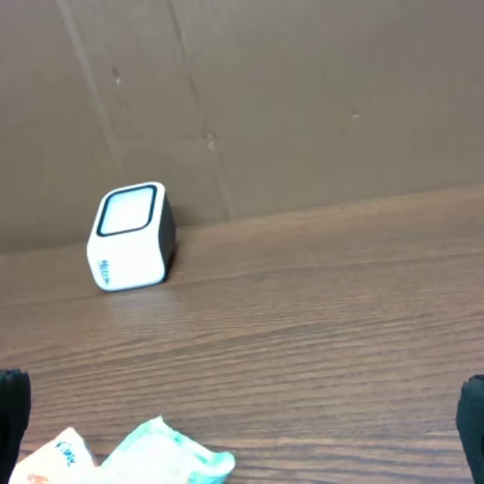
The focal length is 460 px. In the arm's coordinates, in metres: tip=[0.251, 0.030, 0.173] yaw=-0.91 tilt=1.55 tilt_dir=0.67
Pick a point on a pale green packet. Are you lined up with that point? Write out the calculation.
Pale green packet: pixel (157, 456)
Going straight down, the gripper lands: below the image
Offset right in the image ~ -0.093 m
Offset up in the image ~ 0.120 m
Image right, in the arm's axes = (cos(yaw), sin(yaw)) = (cos(-0.91), sin(-0.91)) = (0.614, -0.790)
Image up, in the arm's axes = (-sin(yaw), cos(yaw)) = (0.790, 0.614)
Move = offset right * image right + offset up * image up = -0.093 * (0.614, -0.790) + 0.120 * (0.790, 0.614) = (0.038, 0.147) m
Goal = tip + move = (0.251, 0.030) + (0.038, 0.147) = (0.289, 0.177) m
Distance to move = sqrt(0.038**2 + 0.147**2) = 0.152 m
Lined up (within 0.02 m)? 0.152 >= 0.02, so no
